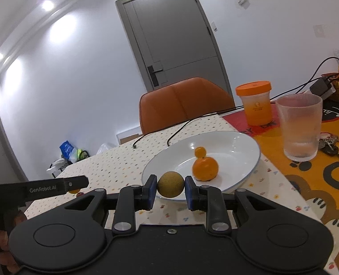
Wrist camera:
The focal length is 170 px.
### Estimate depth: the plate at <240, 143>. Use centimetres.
About 28.8 centimeters

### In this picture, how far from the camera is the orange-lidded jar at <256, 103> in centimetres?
About 37.3 centimeters

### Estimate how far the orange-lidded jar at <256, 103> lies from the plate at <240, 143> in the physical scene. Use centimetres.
About 15.6 centimeters

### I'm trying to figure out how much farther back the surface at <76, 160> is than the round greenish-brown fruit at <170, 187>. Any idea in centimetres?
About 164.0 centimeters

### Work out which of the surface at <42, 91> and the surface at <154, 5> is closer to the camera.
The surface at <154, 5>

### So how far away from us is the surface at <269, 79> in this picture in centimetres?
About 91.2 centimeters

